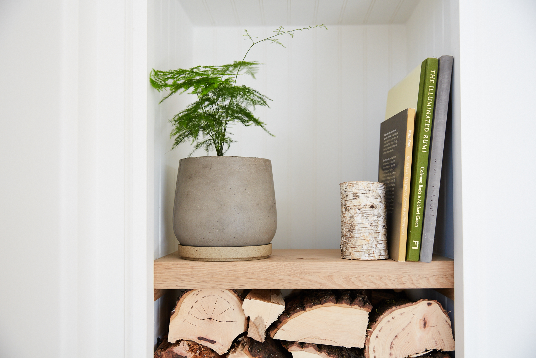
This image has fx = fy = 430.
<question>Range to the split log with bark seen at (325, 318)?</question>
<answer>It's about 547 mm away.</answer>
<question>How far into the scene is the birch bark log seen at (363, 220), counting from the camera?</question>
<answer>About 557 mm.</answer>
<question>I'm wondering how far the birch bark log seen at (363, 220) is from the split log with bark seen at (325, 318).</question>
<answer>~133 mm</answer>
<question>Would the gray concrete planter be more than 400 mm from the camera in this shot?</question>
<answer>Yep.</answer>
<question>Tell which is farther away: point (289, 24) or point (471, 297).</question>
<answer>The farther one is point (289, 24).</answer>
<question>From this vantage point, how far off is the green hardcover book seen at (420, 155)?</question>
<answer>That's 538 mm.</answer>
